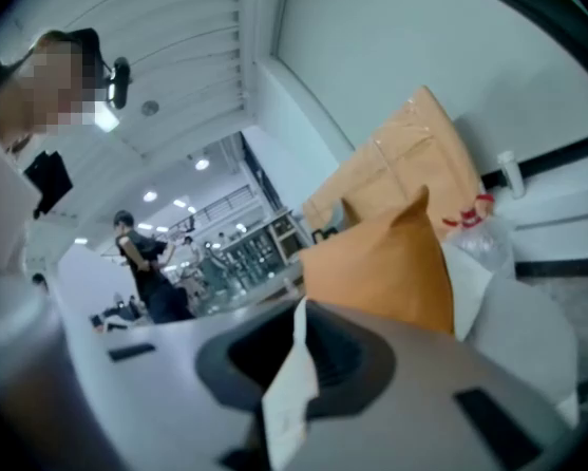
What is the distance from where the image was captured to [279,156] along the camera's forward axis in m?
2.235

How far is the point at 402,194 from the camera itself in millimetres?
778

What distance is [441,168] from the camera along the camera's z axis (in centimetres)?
50.5

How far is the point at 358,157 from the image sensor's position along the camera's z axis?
3.060 ft

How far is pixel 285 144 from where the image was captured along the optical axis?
6.011 ft

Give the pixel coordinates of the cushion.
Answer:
[390, 269]

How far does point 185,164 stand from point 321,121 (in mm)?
7028

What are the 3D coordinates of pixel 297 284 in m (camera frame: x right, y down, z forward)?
(0.038, 0.617, 1.961)

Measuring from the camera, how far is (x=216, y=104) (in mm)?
1749

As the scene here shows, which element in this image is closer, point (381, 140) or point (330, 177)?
point (381, 140)

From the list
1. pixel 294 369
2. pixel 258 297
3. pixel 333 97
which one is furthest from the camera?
pixel 258 297

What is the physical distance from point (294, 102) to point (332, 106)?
35.7 centimetres

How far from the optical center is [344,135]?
119.8cm

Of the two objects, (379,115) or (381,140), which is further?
(379,115)

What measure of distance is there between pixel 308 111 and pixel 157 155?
233.3cm

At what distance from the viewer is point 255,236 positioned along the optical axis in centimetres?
261.7

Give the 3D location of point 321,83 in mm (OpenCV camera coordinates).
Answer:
(231, -1300, 1016)

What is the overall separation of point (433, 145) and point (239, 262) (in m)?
2.822
